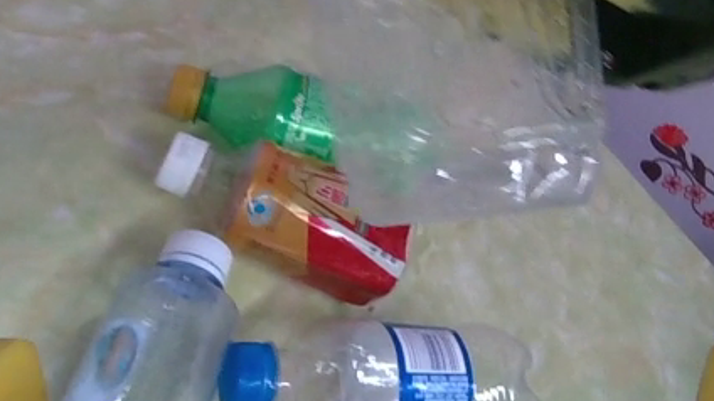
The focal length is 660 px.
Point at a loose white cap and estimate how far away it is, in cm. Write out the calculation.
Location: (181, 164)
Opposite edges: (170, 193), (197, 139)
Span in the image = sqrt((197 - 170)^2 + (193 - 139)^2) = 60 px
Actual span ≈ 3.0 cm
Distance = focal length * actual span / span in the image = 660 * 3.0 / 60 = 33.0 cm
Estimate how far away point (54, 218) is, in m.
0.315
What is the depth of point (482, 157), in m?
0.150
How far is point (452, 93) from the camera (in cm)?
15.1
